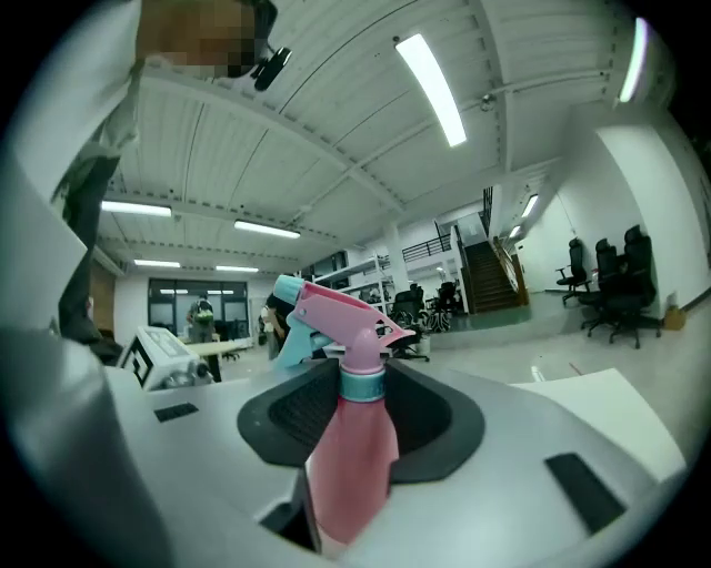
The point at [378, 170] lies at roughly 235.2 centimetres from the camera.
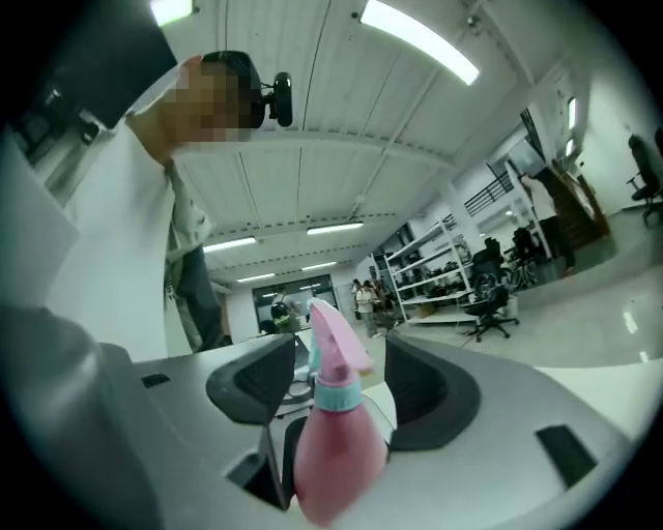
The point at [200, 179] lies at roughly 167.2 centimetres from the camera.
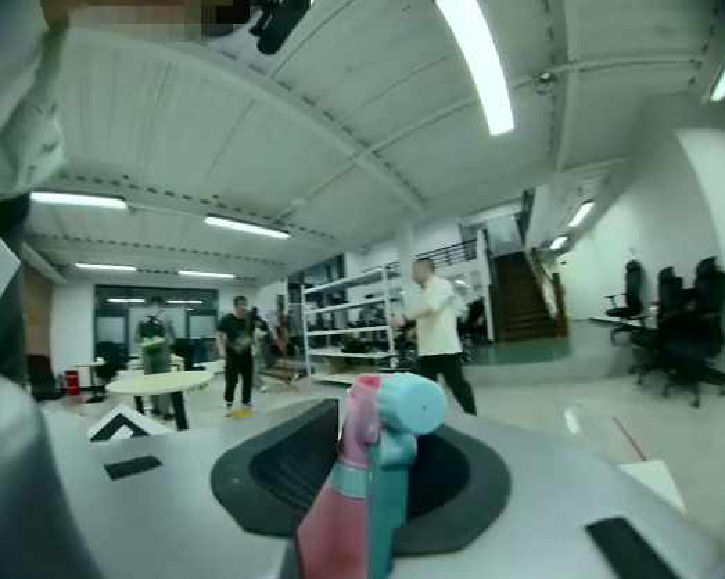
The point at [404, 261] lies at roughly 357.0 centimetres from the camera.
